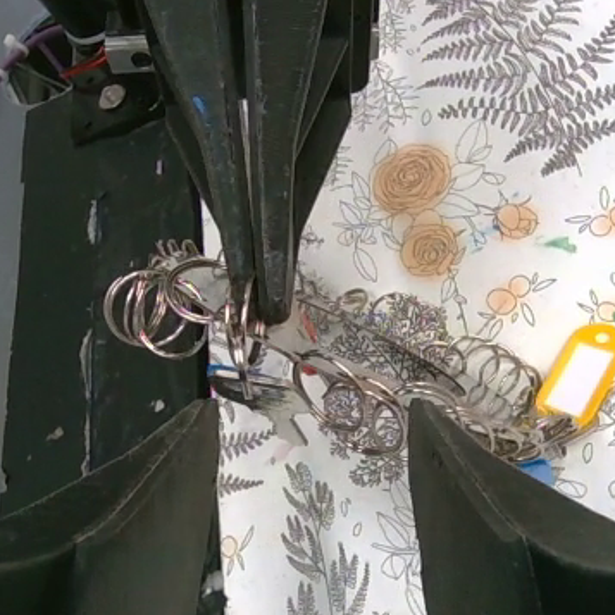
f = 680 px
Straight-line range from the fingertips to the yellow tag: 14.5 cm.
